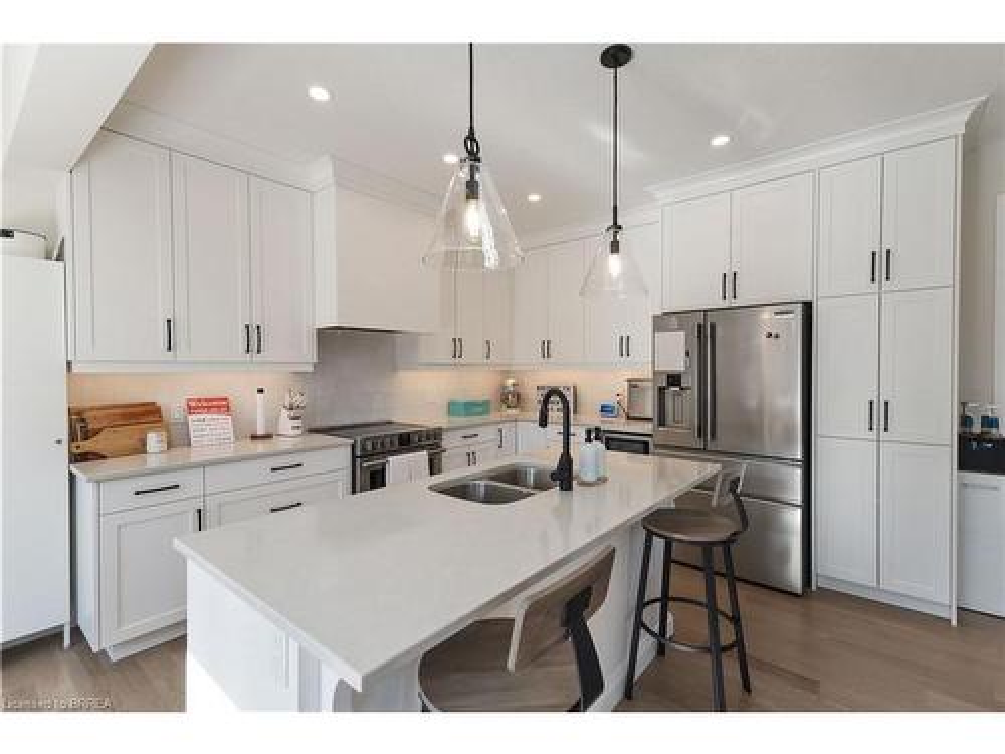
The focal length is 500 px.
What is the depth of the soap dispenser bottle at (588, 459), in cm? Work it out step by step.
Edge pixels: (589, 428), (588, 484)
Real size: about 23.2 cm
Size in pixels = sqrt((589 - 588)^2 + (484 - 428)^2) = 56 px
Distance = focal length * real size / size in pixels = 500 * 23.2 / 56 = 207.1 cm
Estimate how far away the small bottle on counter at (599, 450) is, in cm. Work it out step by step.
Edge pixels: (597, 426), (603, 479)
Real size: about 22.4 cm
Size in pixels = sqrt((603 - 597)^2 + (479 - 426)^2) = 53 px
Distance = focal length * real size / size in pixels = 500 * 22.4 / 53 = 211.3 cm
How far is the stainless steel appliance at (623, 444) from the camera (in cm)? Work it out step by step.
Edge pixels: (602, 440), (651, 445)
Real size: about 36.4 cm
Size in pixels = sqrt((651 - 602)^2 + (445 - 440)^2) = 49 px
Distance = focal length * real size / size in pixels = 500 * 36.4 / 49 = 371.4 cm
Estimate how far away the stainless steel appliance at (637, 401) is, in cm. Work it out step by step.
Edge pixels: (639, 378), (639, 420)
Real size: about 35.0 cm
Size in pixels = 420 - 378 = 42 px
Distance = focal length * real size / size in pixels = 500 * 35.0 / 42 = 416.7 cm
